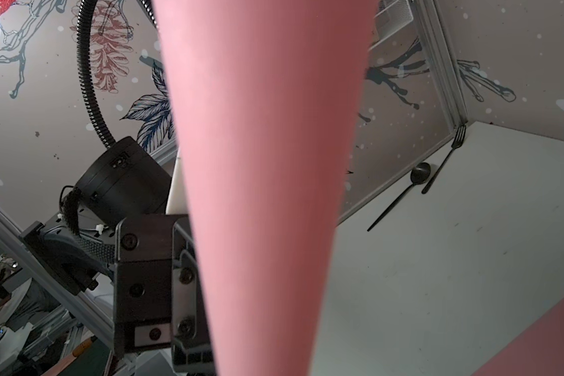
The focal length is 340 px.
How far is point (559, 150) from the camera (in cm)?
65.4
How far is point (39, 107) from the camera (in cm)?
67.4
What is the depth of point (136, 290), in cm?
16.8
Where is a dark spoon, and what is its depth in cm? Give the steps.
Location: (420, 173)
Edges: (370, 230), (428, 164)
Span in pixels = sqrt((428 - 370)**2 + (230 - 164)**2) = 88 px
Real span ~ 19.8 cm
Depth = focal length * real span / span in pixels = 340 * 19.8 / 88 = 76.5 cm
